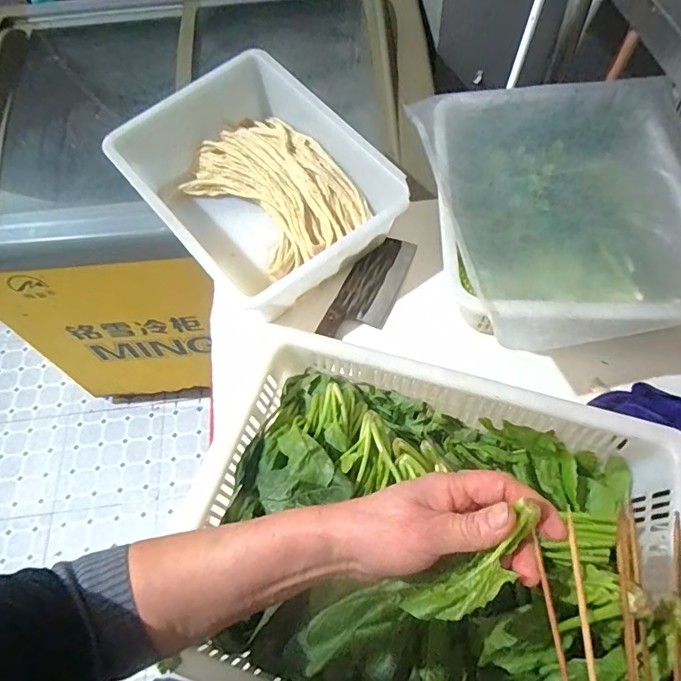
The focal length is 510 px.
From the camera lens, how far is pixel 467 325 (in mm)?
764

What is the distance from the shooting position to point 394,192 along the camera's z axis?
752 mm

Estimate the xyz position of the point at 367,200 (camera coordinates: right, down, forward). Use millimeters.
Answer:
(43, -226, 818)

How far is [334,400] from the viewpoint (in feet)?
1.979

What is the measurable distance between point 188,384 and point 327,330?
816 millimetres

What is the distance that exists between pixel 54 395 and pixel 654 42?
1.661m

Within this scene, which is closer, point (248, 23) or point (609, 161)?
point (609, 161)

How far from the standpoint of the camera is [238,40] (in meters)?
1.082

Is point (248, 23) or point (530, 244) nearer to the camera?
point (530, 244)

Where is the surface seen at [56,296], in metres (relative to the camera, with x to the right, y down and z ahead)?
(-0.589, -0.092, 1.046)

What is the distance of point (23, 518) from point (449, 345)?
4.262 ft

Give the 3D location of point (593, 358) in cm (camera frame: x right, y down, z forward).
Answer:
(37.0, 2.6, 73.7)

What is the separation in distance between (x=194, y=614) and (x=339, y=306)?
516 mm

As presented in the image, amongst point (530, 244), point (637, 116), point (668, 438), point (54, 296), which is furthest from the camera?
point (54, 296)

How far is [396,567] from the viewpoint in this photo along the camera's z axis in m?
0.308

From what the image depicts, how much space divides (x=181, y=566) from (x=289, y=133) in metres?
0.723

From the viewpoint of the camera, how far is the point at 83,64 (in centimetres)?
112.9

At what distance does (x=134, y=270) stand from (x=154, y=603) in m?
0.791

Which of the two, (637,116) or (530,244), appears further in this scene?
(637,116)

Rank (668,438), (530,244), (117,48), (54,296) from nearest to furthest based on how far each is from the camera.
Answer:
(668,438) → (530,244) → (54,296) → (117,48)

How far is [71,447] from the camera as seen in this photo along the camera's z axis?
4.856 ft

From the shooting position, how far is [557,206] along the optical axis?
75.4 centimetres

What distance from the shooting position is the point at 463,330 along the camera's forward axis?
76.3 cm
